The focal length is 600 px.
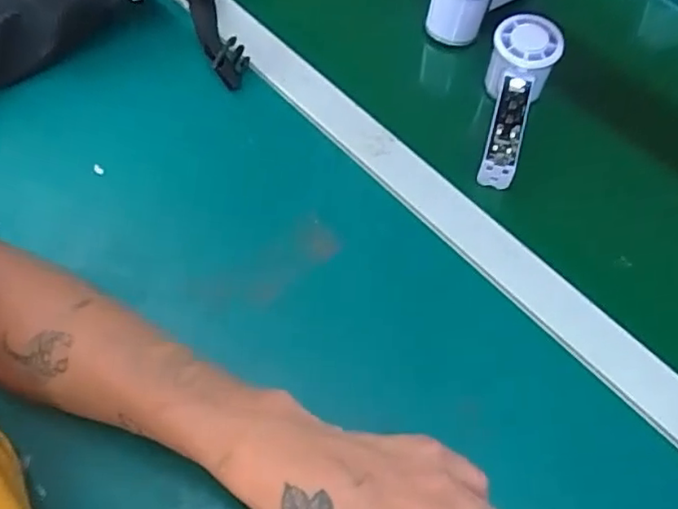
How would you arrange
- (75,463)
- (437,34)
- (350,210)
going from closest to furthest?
(75,463), (350,210), (437,34)

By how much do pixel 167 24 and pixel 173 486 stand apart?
0.422 metres

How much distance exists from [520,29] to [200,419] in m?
0.418

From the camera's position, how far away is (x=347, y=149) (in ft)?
1.672

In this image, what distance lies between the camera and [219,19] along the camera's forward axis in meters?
0.599

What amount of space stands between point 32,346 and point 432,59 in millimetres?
457

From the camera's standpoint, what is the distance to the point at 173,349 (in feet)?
1.092

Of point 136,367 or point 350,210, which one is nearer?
point 136,367

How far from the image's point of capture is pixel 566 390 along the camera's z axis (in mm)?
409

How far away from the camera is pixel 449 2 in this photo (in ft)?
1.857

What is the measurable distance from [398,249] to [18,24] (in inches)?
15.16

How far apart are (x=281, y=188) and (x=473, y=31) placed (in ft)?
0.812

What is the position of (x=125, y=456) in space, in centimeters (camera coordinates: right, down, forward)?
(-13.6, 12.8, 38.7)

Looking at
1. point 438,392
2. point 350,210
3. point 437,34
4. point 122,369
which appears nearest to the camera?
point 122,369

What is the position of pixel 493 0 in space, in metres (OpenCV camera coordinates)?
(0.147, -0.242, 0.575)

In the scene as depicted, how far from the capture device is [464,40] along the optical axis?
22.90 inches

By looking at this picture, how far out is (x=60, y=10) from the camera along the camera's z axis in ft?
1.759

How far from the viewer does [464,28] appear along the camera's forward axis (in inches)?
22.49

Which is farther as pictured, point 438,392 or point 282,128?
point 282,128

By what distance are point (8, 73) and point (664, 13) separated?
0.751m

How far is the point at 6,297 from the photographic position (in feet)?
1.151

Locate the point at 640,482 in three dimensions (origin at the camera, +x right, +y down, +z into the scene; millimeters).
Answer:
(200, 151, 395)

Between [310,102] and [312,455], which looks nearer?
[312,455]
